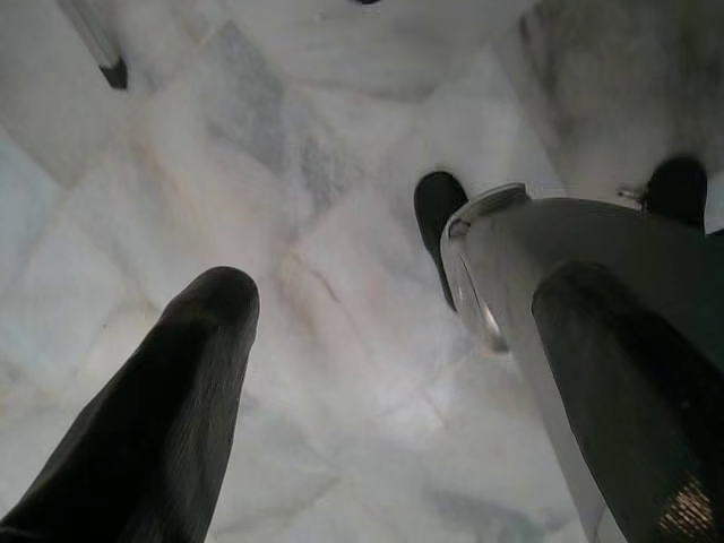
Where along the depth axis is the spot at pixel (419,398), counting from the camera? Its depth is about 25.5 in.
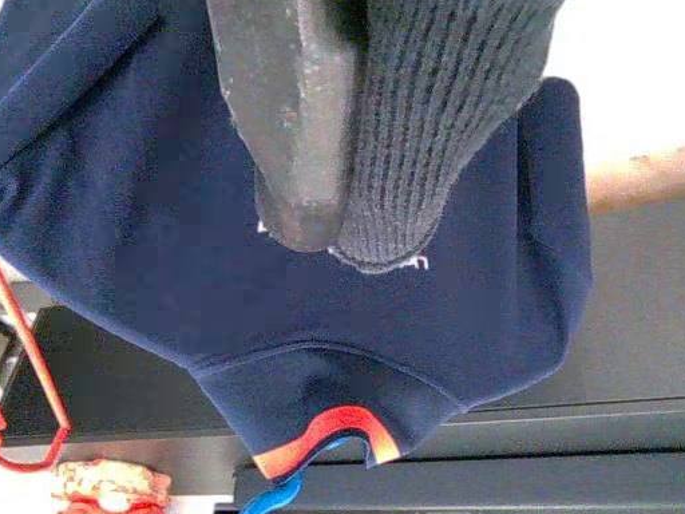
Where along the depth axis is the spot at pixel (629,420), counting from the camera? Its depth is about 27.0 in.
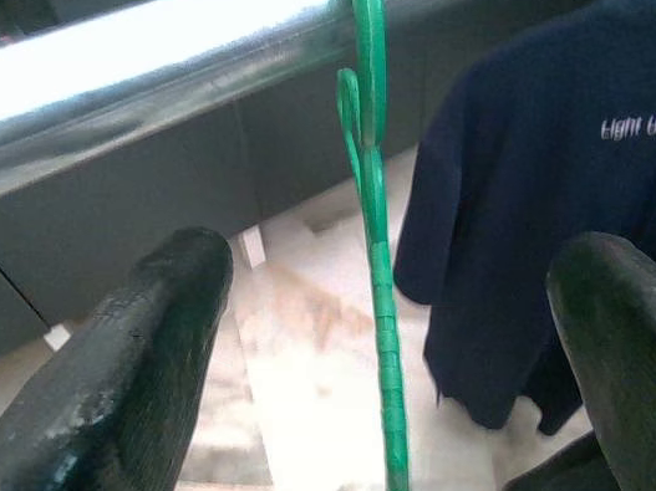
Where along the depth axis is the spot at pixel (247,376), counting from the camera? Its depth is about 36.4 in.
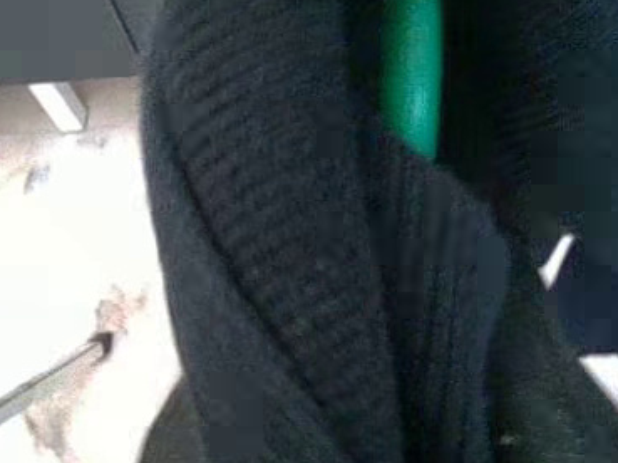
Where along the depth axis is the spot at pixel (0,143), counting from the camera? Its depth is about 40.8 in.
